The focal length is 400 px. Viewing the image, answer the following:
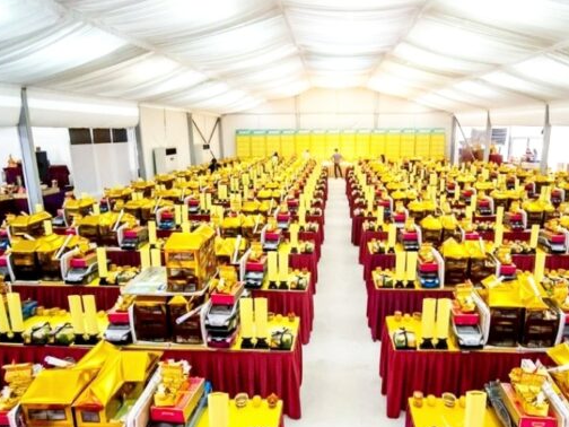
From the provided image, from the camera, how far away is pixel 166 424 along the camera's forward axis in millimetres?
3081

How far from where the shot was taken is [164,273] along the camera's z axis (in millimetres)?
4751

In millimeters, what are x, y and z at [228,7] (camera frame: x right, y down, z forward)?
(-1021, -3910, 7689)

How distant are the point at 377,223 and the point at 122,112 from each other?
11.5 m

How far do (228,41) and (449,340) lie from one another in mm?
8845

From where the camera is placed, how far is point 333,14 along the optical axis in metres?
9.06

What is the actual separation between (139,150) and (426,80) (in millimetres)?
12860

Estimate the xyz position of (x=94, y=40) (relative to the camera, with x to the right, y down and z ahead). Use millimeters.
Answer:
(-3499, -3257, 7945)

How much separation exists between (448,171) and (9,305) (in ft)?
47.5

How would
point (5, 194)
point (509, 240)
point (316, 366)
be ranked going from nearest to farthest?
point (316, 366), point (509, 240), point (5, 194)

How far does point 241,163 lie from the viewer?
21.8 m

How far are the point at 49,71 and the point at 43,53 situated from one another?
147 centimetres

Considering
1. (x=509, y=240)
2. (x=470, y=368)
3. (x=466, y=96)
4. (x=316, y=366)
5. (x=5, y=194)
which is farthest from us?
(x=466, y=96)

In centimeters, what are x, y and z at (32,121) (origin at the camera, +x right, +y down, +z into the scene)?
(-617, -231, 1082)

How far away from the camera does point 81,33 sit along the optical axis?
24.3ft

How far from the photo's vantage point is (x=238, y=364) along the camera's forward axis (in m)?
4.37

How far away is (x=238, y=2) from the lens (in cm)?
760

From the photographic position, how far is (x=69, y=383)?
2923mm

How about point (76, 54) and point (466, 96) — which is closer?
point (76, 54)

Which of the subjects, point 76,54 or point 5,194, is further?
point 5,194

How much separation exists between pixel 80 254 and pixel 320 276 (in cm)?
447

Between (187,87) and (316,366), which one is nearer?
(316,366)

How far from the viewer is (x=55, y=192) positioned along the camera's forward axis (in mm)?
14650
